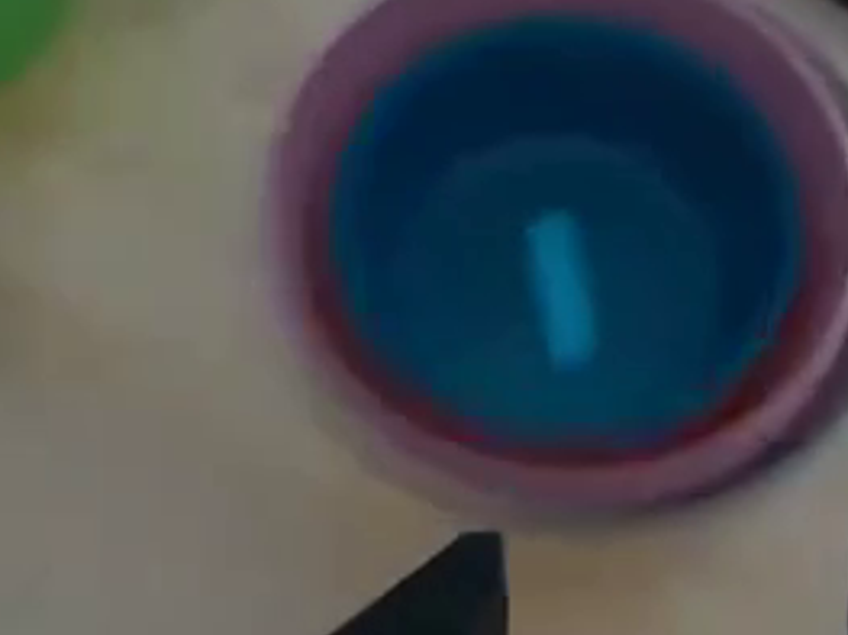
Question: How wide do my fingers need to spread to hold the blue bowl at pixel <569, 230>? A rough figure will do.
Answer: Around 12 centimeters.

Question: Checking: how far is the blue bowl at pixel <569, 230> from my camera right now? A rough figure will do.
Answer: Around 30 centimeters.

